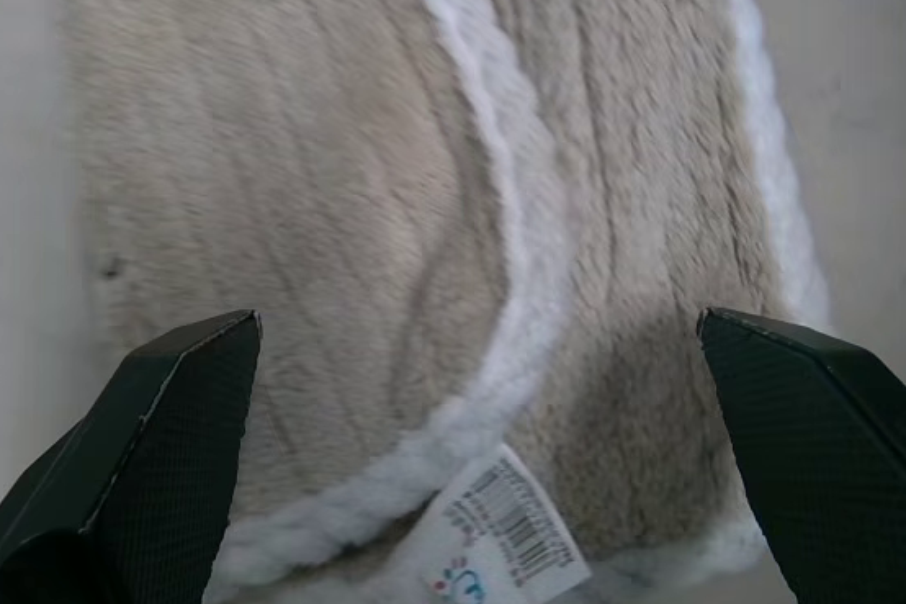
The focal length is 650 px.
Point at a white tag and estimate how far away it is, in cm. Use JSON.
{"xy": [493, 550], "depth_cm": 9.4}
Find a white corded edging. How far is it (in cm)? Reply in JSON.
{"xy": [314, 527], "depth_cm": 9.7}
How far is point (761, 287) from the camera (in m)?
0.101
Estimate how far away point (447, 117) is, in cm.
10.9
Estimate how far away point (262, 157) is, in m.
0.112
